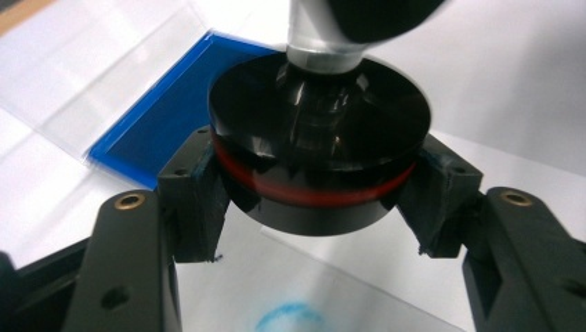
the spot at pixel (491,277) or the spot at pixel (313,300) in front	the spot at pixel (491,277)
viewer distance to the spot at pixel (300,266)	0.152 m
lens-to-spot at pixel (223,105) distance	0.081 m
